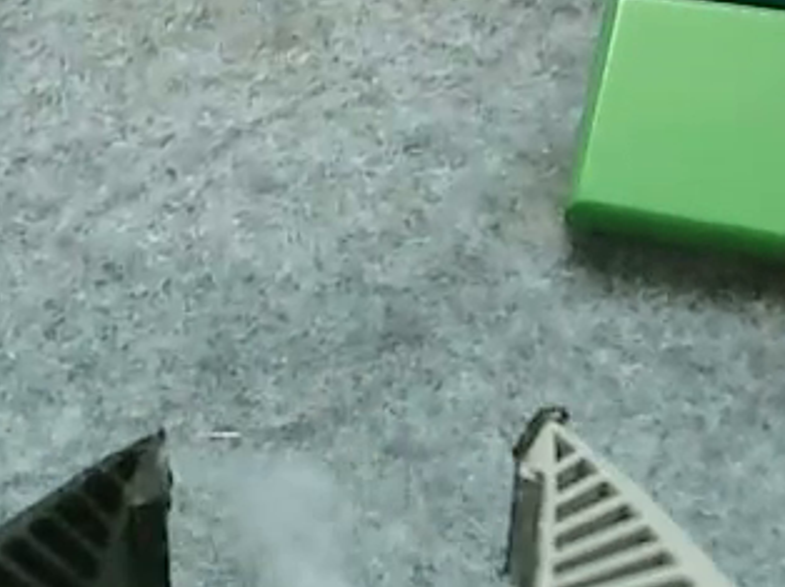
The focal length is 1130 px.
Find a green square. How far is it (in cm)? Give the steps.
Location: (723, 108)
Opposite edges: (699, 242), (737, 6)
Apparent size = √((737 − 699)² + (242 − 6)²) = 239 px
Real size ≈ 3.5 cm
Depth = focal length × real size ÷ apparent size = 1130 × 3.5 ÷ 239 = 16.5 cm
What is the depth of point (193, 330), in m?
0.174
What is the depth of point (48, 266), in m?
0.181
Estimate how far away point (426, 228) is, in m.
0.171
